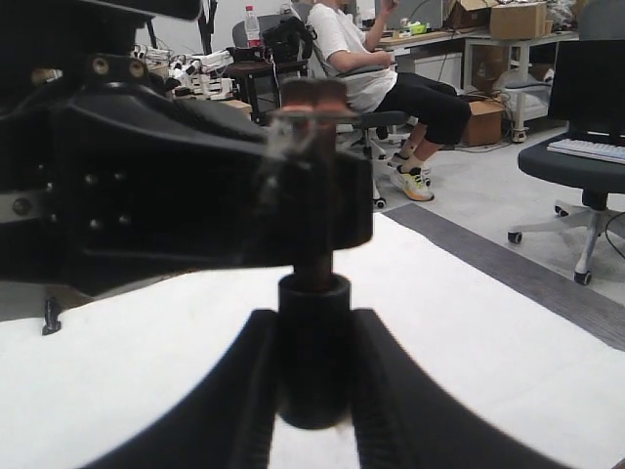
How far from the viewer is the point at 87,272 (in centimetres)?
13.0

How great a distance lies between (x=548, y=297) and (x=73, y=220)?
0.563 meters

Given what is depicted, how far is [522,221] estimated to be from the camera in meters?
2.253

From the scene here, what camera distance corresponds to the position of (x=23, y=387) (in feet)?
1.710

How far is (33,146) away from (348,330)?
10.0cm

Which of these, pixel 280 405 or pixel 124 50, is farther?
pixel 124 50

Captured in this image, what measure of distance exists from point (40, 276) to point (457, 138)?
2551mm

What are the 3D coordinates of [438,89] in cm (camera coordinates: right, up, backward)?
(66.7, 65.5, -254.5)

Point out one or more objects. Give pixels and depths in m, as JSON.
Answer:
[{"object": "short black cylindrical sleeve", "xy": [313, 376], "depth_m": 0.108}]

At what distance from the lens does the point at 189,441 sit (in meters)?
0.065

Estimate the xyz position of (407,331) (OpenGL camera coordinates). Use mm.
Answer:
(106, -131, -535)

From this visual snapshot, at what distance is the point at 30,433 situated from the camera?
46.1 centimetres

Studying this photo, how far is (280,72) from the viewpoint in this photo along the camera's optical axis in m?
1.989

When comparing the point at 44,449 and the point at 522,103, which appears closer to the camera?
the point at 44,449

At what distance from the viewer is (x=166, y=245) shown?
123 millimetres

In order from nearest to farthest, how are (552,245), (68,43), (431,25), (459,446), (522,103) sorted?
(459,446)
(68,43)
(552,245)
(522,103)
(431,25)

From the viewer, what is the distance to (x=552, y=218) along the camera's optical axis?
2227mm

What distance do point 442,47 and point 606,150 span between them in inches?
76.47
